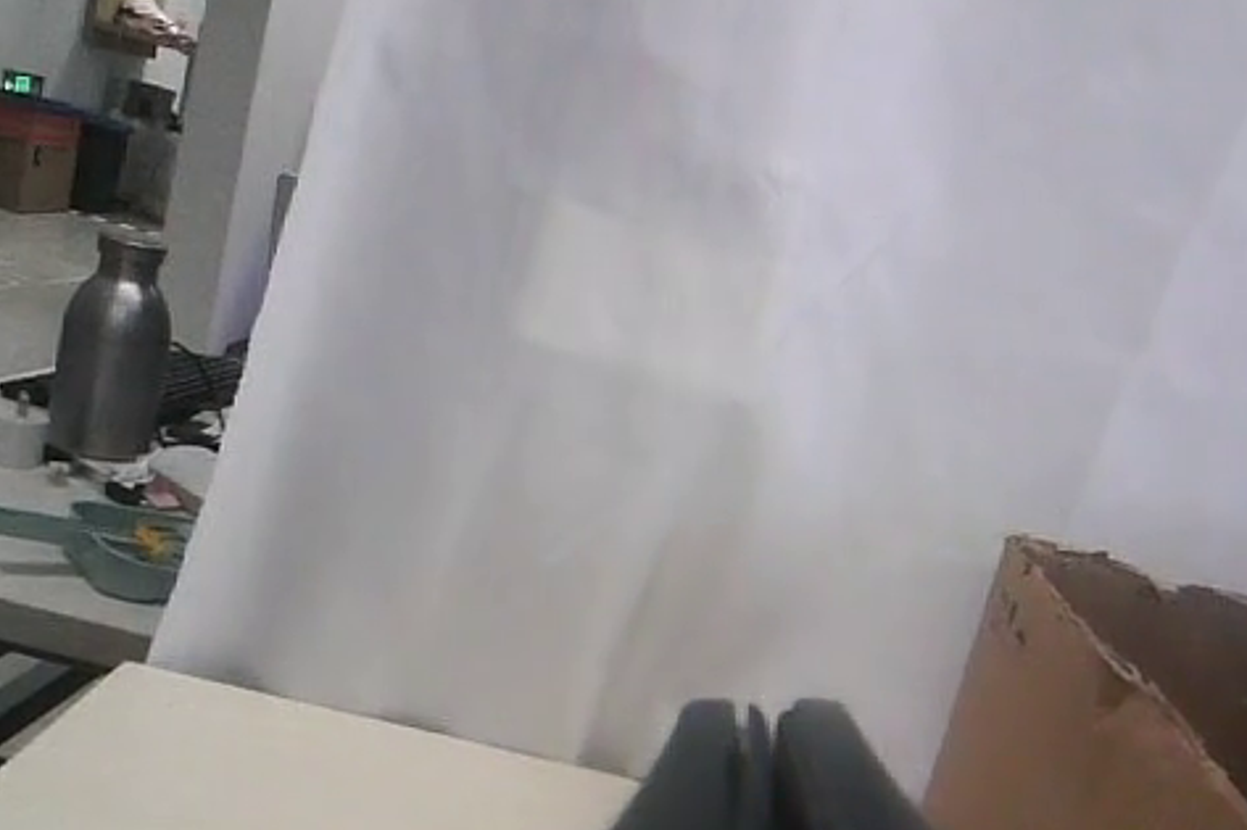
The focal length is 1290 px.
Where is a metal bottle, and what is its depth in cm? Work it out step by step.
Position in the image: (114, 335)
Edge pixels: (96, 457), (133, 233)
Apparent size = sqrt((133 - 96)**2 + (457 - 233)**2) = 227 px
Physical size ~ 16.5 cm
Distance = focal length * physical size / apparent size = 1290 * 16.5 / 227 = 93.8 cm
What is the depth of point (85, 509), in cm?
77.2
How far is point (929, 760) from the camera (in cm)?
69.0
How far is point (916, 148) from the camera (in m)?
0.607
